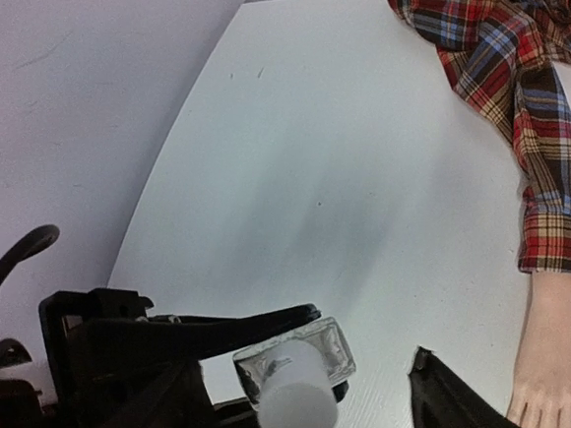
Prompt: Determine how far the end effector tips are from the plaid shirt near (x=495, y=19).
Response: 15.2 inches

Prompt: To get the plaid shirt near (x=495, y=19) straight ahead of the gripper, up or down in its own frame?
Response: up

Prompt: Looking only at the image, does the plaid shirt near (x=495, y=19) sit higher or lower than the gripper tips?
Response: higher

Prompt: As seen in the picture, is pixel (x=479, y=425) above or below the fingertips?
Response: below

